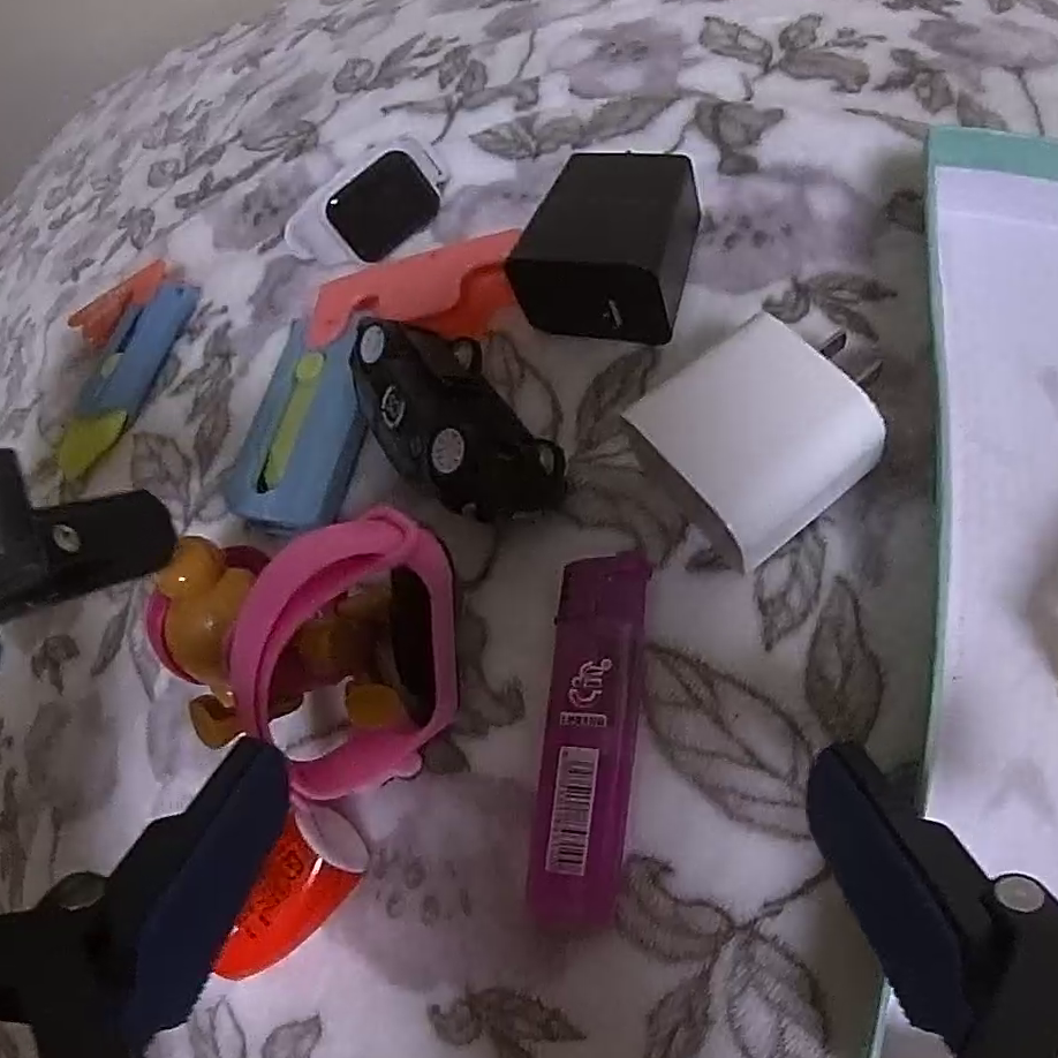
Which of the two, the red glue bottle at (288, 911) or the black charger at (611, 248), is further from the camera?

The black charger

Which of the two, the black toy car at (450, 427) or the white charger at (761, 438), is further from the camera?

The black toy car

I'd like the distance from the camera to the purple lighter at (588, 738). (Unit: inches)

5.5 inches

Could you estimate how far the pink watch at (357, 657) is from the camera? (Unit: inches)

5.8 inches

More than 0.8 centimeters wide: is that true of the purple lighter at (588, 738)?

Yes

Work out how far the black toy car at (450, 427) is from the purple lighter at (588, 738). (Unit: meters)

0.074 meters

